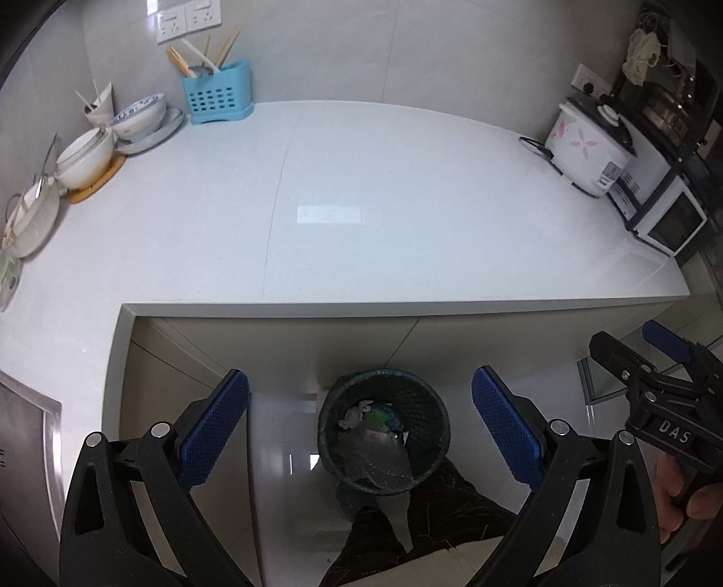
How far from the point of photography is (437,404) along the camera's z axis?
23.42 inches

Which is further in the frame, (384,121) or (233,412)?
(384,121)

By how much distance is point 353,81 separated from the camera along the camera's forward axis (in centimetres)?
49.0

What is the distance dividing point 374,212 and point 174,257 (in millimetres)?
272

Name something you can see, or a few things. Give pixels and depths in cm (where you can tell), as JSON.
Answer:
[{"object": "blue utensil holder", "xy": [217, 97], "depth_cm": 40.4}, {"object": "rice cooker", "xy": [587, 144]}, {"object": "crumpled white tissue", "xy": [354, 413], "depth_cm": 78.5}, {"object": "dark green mesh trash bin", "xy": [429, 406]}]

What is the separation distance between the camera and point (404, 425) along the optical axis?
78.0 cm

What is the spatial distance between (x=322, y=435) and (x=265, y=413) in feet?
1.82

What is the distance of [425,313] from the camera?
0.32 meters

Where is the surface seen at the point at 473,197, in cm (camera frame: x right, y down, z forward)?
(18.7, -16.1, 40.8)

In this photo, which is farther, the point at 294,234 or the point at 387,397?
the point at 387,397

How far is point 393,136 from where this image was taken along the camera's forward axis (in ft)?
1.55

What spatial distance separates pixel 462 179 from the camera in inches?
16.88

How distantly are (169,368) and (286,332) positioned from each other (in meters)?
0.24

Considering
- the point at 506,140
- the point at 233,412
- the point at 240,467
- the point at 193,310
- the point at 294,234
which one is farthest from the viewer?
the point at 240,467

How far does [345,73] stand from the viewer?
1.543ft

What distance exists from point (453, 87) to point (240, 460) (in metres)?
1.27

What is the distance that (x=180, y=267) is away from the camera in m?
0.29

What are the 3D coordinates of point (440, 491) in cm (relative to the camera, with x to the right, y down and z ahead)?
(19.4, 46.4, 52.1)
